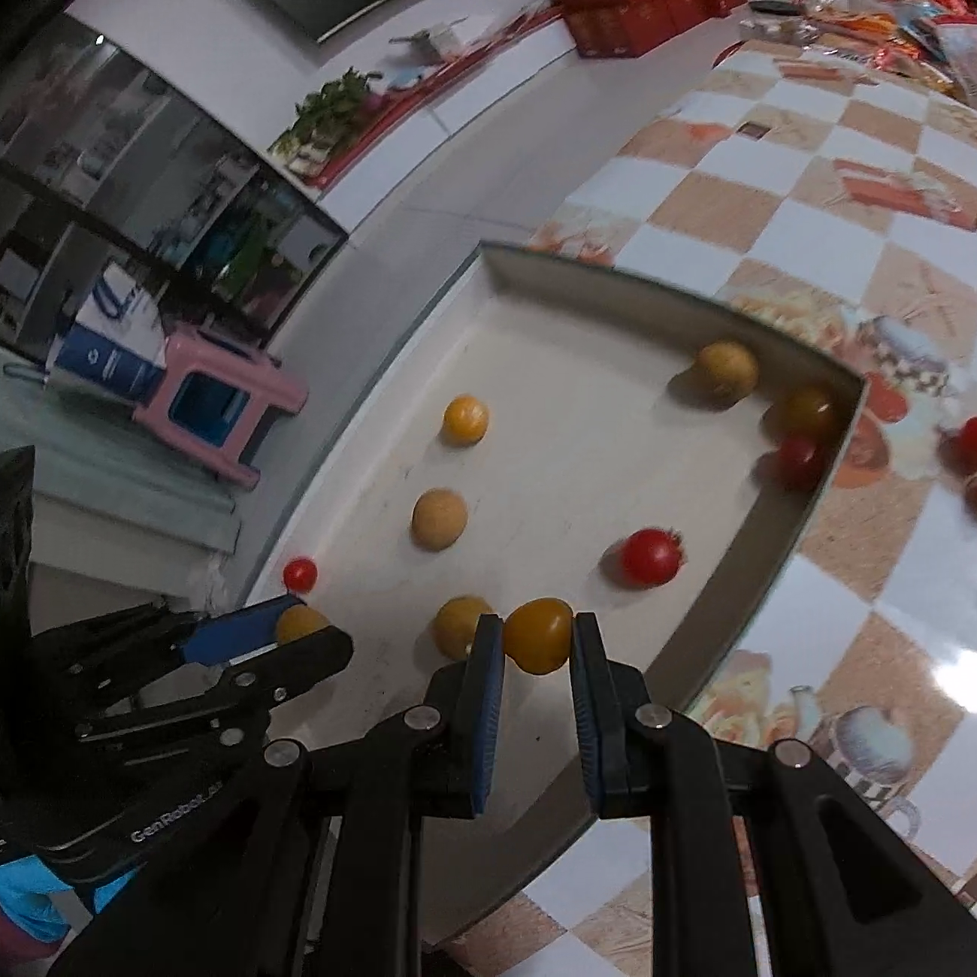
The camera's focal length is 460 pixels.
Rebuilding this photo as paper cutout layers, should the small orange fruit near column 467, row 418 be placed in front of the yellow fruit near column 534, row 629?
Answer: no
Sweeping upward from the bottom border of the picture, would the small orange fruit near column 467, row 418 be reached before the yellow fruit near column 534, row 629?
Answer: no
